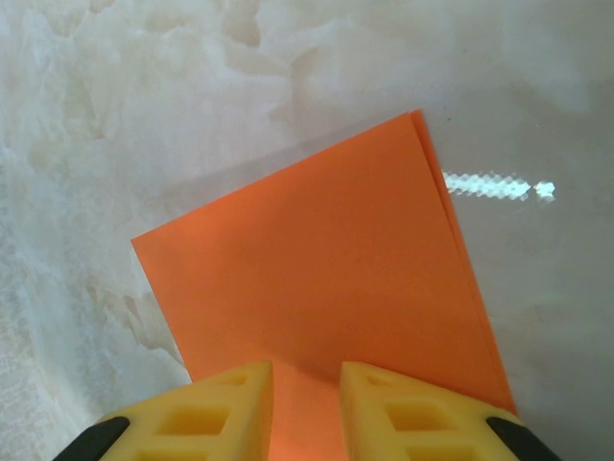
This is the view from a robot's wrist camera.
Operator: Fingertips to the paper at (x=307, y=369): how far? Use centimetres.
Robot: 0.5
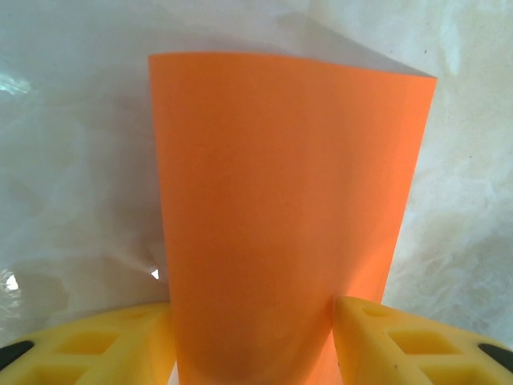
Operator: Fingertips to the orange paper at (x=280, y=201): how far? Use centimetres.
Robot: 3.5
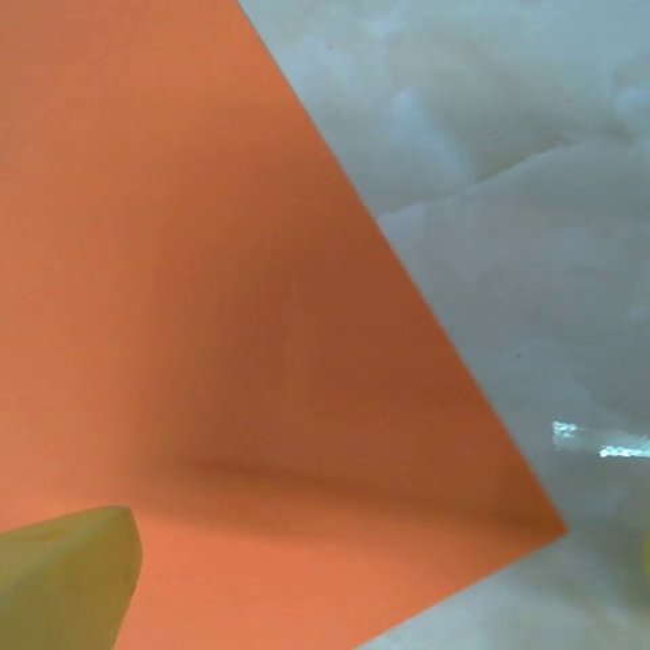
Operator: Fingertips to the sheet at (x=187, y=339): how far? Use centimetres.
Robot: 6.1
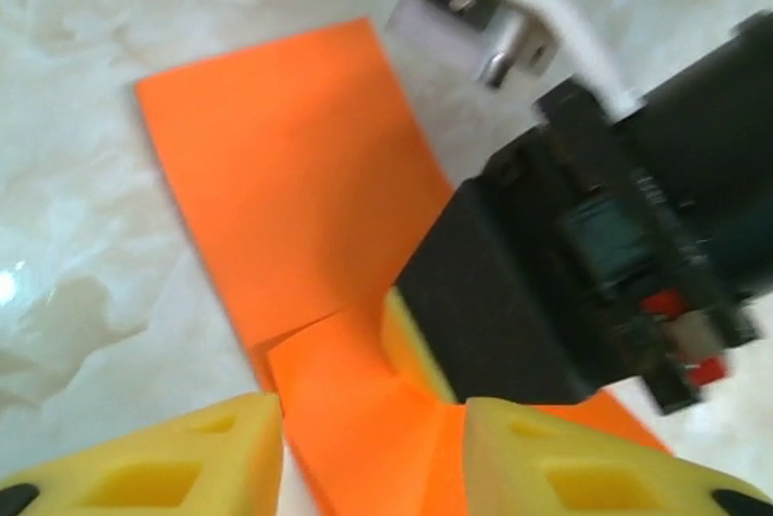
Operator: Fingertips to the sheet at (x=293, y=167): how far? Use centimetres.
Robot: 13.7
